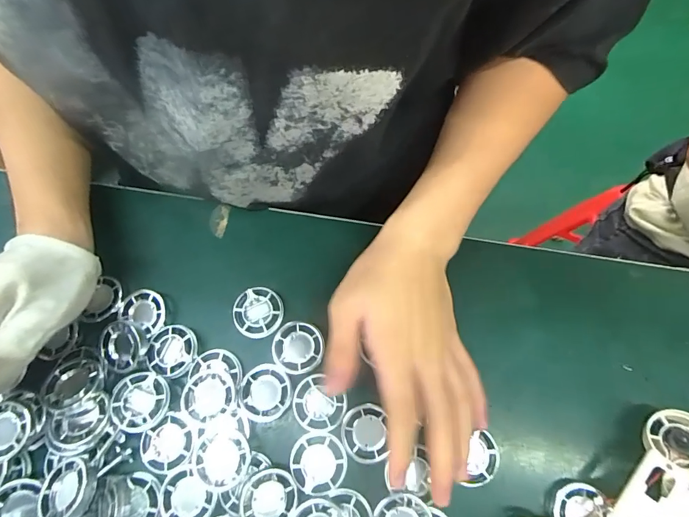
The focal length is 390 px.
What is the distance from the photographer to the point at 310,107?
229 mm

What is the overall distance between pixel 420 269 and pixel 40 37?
255 mm

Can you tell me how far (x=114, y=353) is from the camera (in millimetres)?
294

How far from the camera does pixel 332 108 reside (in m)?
0.229

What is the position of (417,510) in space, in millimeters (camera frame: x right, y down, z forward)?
(48, 166, 257)

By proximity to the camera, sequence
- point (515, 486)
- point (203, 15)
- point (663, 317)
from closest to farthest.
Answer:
1. point (203, 15)
2. point (515, 486)
3. point (663, 317)

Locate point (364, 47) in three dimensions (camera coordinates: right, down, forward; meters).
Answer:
(0.010, -0.103, 0.190)

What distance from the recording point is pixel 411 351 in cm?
25.1

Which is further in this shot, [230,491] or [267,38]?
[230,491]

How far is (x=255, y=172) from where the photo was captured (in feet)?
0.976

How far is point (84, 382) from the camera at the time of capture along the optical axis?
277 millimetres

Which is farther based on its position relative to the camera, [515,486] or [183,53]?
[515,486]

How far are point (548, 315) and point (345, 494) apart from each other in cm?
20.2

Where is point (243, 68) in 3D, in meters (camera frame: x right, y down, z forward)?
(-0.053, -0.100, 0.205)

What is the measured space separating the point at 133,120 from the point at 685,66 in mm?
1705

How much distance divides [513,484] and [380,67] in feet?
0.947

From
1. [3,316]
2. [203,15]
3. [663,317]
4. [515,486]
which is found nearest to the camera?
[203,15]

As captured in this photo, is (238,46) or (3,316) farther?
(3,316)

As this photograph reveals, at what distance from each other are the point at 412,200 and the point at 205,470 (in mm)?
237

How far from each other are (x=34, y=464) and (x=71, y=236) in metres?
0.161

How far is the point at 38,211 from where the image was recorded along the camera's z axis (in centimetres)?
29.3

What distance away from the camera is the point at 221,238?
33.6cm

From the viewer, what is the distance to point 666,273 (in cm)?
31.6
